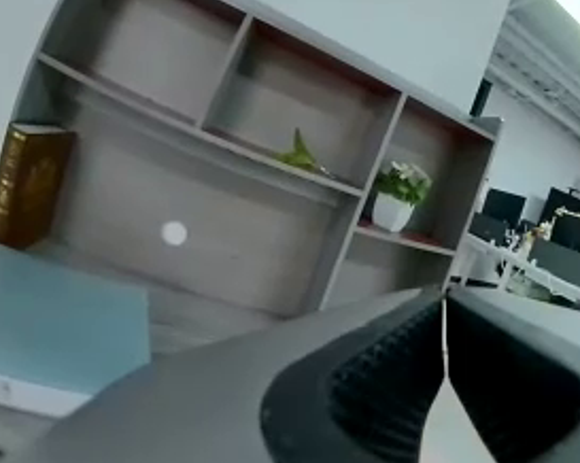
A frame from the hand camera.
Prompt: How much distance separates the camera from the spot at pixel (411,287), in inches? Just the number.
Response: 31.0

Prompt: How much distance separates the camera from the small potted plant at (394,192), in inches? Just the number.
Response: 24.5

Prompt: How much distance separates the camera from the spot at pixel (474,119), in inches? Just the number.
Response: 25.4

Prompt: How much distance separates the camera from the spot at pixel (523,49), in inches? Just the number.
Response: 82.3

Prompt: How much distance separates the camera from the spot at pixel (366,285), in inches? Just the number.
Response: 31.1

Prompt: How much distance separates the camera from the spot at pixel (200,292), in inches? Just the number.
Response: 29.8

